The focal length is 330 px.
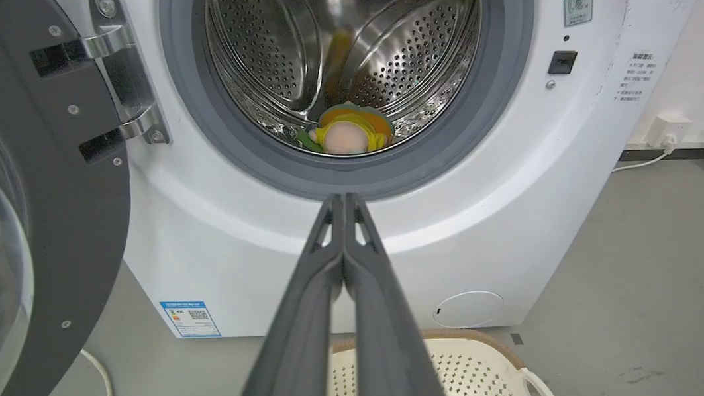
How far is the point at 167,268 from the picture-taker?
44.6 cm

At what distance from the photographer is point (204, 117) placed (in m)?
0.327

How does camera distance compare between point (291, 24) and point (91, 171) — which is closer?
point (91, 171)

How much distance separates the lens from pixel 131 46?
0.912ft

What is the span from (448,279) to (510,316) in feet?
0.572

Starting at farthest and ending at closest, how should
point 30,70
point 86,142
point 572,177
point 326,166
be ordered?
point 326,166
point 572,177
point 86,142
point 30,70

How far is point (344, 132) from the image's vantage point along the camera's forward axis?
1.799ft

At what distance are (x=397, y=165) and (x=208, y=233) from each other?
25.0cm

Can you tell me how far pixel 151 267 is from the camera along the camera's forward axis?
1.453 feet

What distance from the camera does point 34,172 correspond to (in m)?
0.231

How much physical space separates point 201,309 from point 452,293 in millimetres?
395

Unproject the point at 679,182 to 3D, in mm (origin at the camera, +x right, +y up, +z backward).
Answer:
(983, 45, -935)

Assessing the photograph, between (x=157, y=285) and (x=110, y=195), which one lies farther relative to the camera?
(x=157, y=285)

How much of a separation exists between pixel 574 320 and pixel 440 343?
35.2 centimetres

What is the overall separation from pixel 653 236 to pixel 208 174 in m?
1.006

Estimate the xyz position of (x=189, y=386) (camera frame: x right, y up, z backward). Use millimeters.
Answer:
(-270, -312, -535)

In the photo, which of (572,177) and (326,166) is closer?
(572,177)

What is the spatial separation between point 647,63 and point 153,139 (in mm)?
496

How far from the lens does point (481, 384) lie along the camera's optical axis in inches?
18.64

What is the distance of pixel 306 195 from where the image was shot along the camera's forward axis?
0.400m

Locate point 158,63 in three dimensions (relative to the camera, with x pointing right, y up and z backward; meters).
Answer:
(-0.183, 0.127, -0.294)

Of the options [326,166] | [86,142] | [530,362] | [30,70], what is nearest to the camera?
[30,70]

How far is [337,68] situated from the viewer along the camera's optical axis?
0.684 metres
